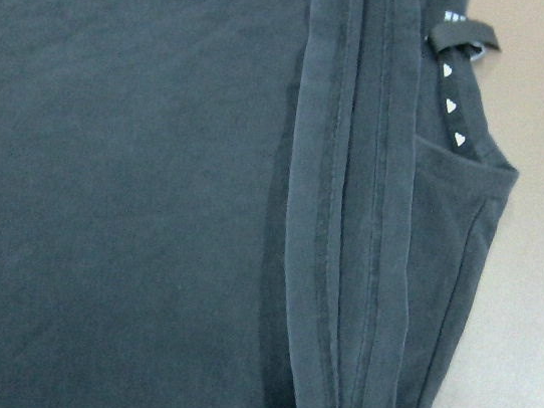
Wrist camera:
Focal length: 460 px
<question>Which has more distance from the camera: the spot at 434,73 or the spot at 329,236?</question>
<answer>spot at 434,73</answer>
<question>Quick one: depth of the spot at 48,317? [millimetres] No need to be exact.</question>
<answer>228</answer>
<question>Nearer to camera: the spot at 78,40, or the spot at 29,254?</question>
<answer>spot at 29,254</answer>
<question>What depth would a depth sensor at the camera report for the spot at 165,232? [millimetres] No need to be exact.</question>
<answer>243</answer>
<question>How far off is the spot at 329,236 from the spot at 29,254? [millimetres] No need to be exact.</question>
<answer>153</answer>
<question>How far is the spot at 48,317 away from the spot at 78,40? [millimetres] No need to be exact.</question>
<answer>159</answer>
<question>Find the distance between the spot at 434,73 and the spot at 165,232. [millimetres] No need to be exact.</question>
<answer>179</answer>
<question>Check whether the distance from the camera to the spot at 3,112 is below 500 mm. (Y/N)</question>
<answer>Y.</answer>
